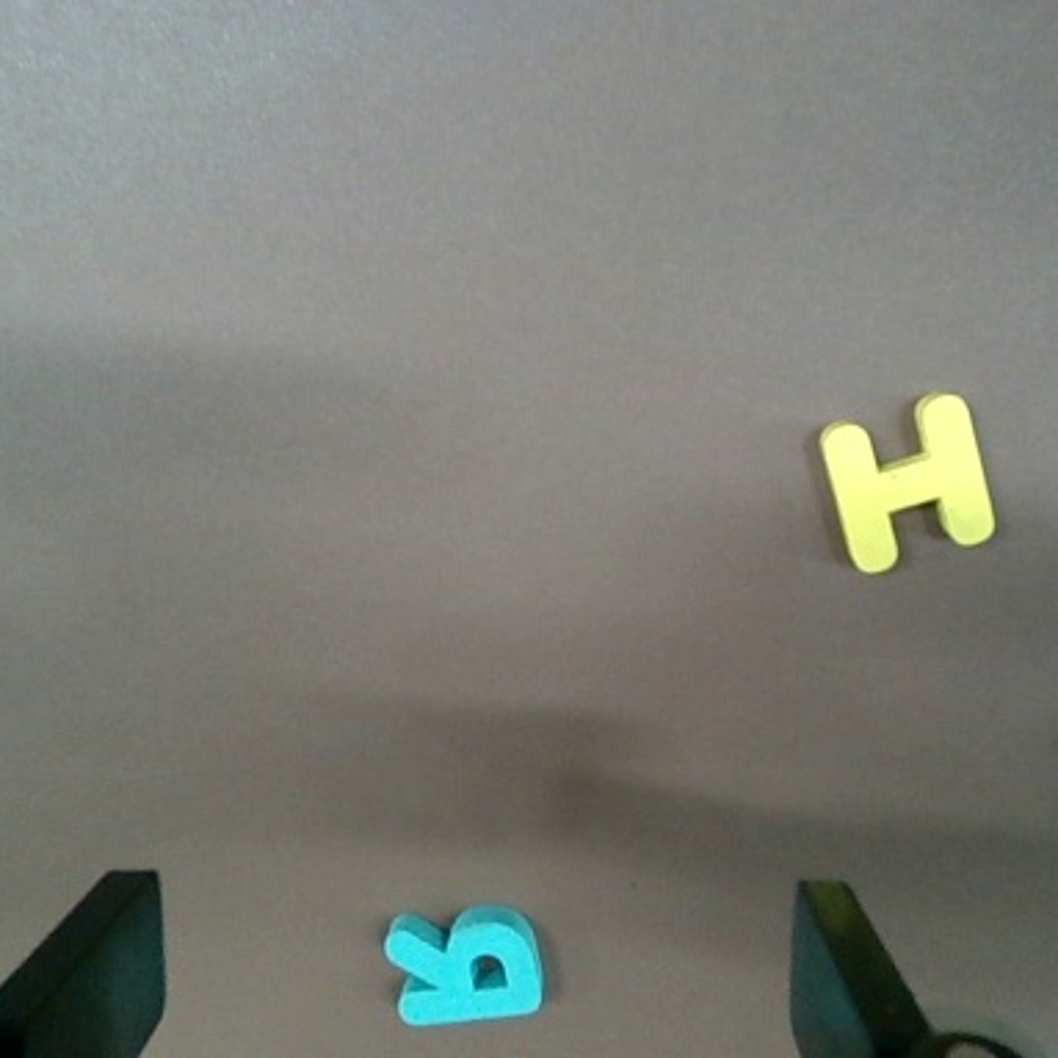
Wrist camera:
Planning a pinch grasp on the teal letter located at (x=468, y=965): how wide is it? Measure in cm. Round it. Just about 3 centimetres.
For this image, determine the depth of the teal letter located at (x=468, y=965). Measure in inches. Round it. Around 10 inches.
